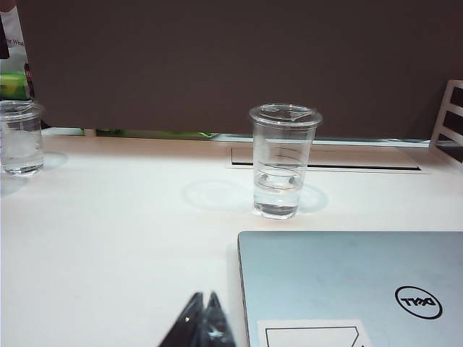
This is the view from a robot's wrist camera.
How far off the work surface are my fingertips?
~174 millimetres.
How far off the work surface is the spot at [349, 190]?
~0 millimetres.
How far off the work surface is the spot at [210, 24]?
~239 millimetres.
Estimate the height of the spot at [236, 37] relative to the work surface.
~219 millimetres.
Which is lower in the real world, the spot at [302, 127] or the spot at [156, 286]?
The spot at [156, 286].
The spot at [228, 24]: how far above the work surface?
~241 millimetres.
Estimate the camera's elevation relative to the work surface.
~249 millimetres.
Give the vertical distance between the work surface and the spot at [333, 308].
~21 millimetres.
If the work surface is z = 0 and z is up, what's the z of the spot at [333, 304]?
~21 millimetres.
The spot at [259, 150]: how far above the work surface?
~98 millimetres.
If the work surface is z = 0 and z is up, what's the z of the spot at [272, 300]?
~21 millimetres.
